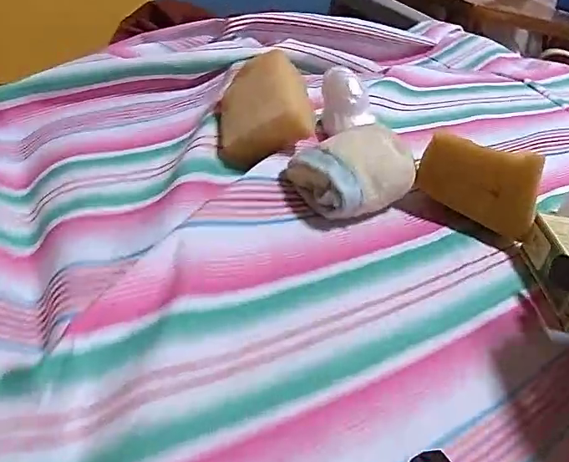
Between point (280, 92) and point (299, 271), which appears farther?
point (280, 92)

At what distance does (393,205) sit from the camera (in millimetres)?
325

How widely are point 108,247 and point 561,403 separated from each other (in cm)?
24.0

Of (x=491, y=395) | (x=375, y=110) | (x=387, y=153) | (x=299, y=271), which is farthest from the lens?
(x=375, y=110)

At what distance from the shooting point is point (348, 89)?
0.343m

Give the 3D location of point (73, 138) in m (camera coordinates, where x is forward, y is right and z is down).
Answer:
(0.340, -0.146, -0.069)

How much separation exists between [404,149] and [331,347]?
0.141 meters

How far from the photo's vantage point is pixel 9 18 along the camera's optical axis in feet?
2.415

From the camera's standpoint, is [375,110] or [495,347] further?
[375,110]

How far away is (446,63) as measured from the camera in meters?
0.710

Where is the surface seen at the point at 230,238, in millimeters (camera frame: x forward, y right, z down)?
(260, -27, 4)

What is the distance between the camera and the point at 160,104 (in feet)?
1.282

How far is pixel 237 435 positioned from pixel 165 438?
27mm

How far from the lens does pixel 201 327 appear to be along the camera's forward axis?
21.4cm

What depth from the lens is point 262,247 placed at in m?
0.267

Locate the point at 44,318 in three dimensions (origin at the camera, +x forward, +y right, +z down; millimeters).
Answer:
(214, -109, 39)

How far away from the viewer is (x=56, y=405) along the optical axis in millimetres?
173

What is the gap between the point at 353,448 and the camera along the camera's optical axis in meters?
0.182

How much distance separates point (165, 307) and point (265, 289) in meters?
0.052

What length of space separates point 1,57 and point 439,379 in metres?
0.858

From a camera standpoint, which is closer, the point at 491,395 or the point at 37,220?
the point at 491,395

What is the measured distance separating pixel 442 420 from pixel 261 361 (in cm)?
8.2

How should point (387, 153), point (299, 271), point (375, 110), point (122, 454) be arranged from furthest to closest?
point (375, 110)
point (387, 153)
point (299, 271)
point (122, 454)
